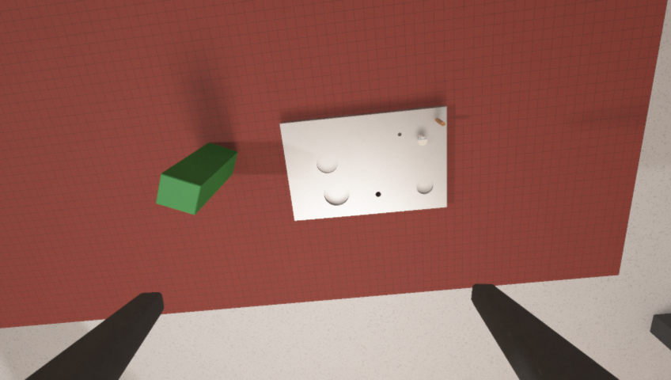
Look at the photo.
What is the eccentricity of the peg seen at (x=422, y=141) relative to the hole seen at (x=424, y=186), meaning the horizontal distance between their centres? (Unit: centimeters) around 6 cm
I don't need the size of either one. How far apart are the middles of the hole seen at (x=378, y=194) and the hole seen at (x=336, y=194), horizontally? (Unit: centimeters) around 5 cm
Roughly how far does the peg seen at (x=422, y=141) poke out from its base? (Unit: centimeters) around 1 cm
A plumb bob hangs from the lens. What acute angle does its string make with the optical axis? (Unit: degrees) around 20 degrees
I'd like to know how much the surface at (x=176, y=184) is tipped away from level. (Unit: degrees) around 0 degrees
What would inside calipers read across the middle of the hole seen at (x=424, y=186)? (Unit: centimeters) around 2 cm
